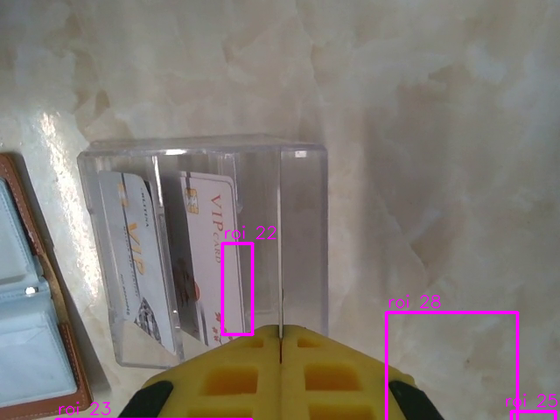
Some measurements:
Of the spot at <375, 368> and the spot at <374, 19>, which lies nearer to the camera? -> the spot at <375, 368>
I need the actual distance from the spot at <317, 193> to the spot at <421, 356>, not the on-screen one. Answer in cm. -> 13.3 cm
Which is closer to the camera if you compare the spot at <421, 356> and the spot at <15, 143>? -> the spot at <15, 143>
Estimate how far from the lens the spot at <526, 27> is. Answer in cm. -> 17.7 cm
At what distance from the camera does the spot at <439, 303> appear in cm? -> 21.7 cm
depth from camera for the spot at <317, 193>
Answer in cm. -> 19.5 cm
